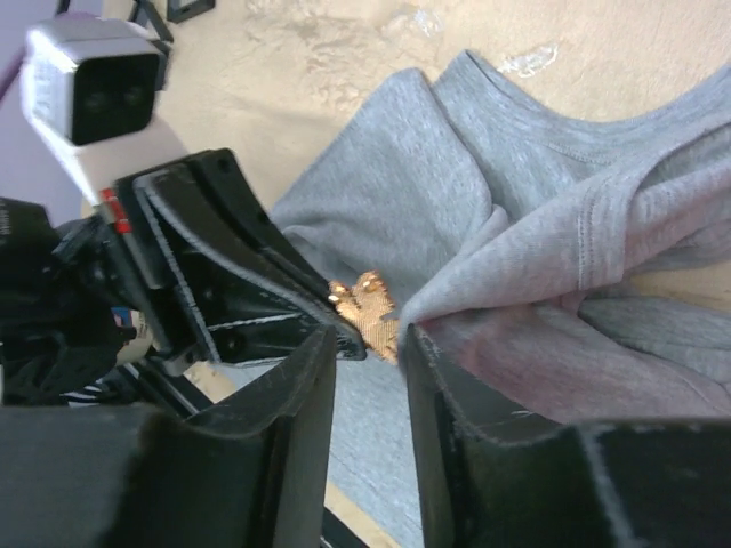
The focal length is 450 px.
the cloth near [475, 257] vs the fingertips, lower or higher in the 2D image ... higher
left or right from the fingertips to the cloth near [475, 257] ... right
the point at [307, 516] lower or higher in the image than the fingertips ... lower
